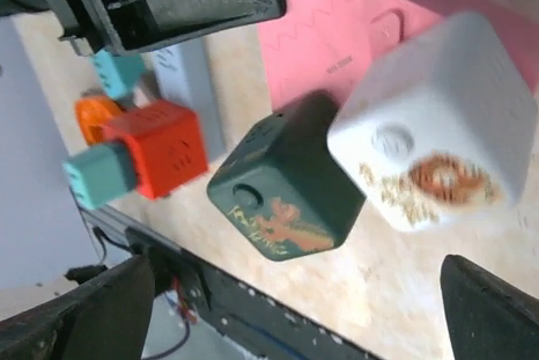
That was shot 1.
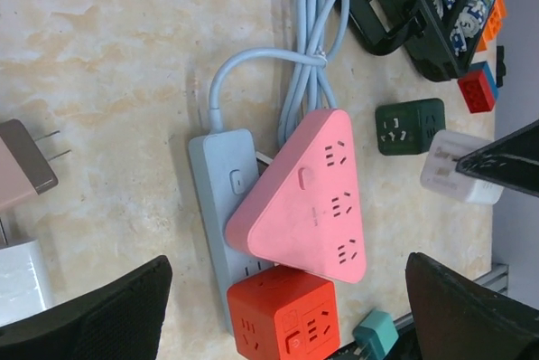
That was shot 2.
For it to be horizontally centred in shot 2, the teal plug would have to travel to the left.
